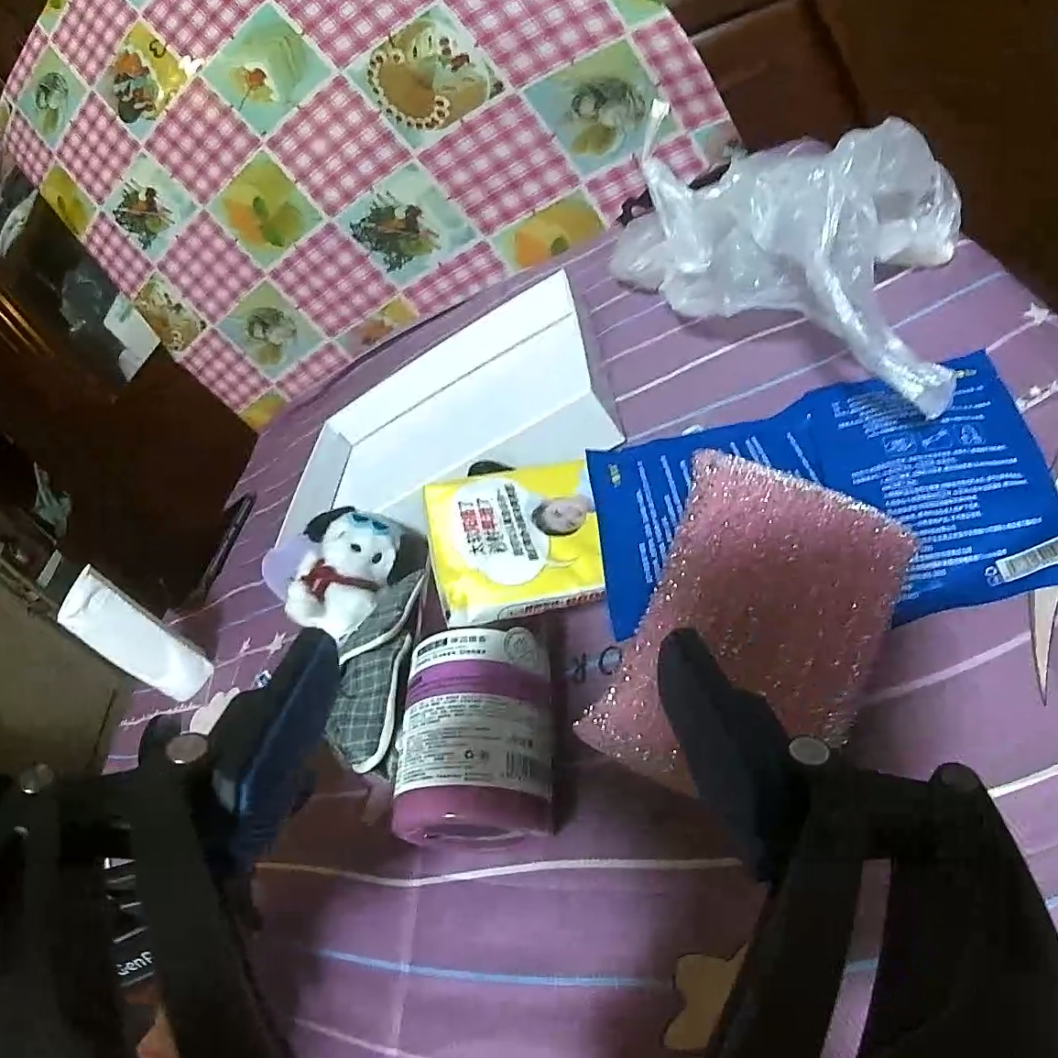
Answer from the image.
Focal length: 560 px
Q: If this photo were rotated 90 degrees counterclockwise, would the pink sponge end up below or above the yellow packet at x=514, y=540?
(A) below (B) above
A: B
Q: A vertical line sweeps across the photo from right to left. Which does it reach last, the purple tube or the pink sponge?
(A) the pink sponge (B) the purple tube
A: B
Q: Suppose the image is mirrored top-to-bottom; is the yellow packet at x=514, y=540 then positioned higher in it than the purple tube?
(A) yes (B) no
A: B
